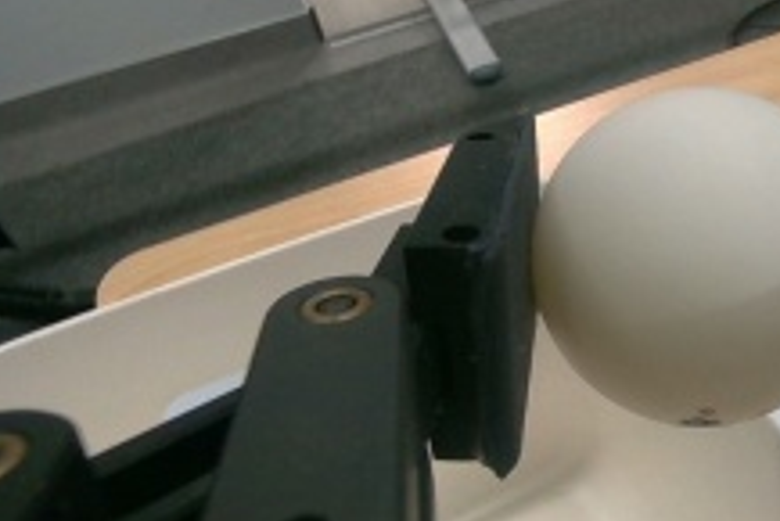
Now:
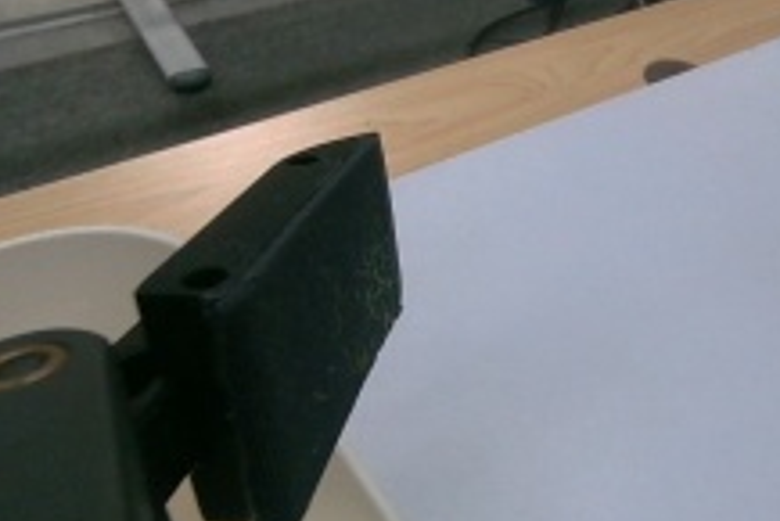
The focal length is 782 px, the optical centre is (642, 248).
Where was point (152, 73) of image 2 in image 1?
[455, 69]
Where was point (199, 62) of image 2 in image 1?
[493, 58]
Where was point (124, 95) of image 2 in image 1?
[433, 89]
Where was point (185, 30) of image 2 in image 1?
[482, 30]
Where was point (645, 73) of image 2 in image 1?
out of view
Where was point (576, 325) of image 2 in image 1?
out of view
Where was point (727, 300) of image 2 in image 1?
out of view
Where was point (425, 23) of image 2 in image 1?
[690, 13]
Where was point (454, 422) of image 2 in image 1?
hidden
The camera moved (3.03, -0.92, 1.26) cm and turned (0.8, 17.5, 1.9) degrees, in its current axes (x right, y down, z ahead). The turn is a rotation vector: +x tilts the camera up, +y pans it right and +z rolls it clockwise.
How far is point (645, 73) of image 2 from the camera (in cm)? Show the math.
In image 1: out of view, so can't triangulate
Estimated depth ≈ 56.3 cm
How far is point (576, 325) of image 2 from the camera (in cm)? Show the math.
In image 1: out of view, so can't triangulate
Estimated depth ≈ 36.8 cm
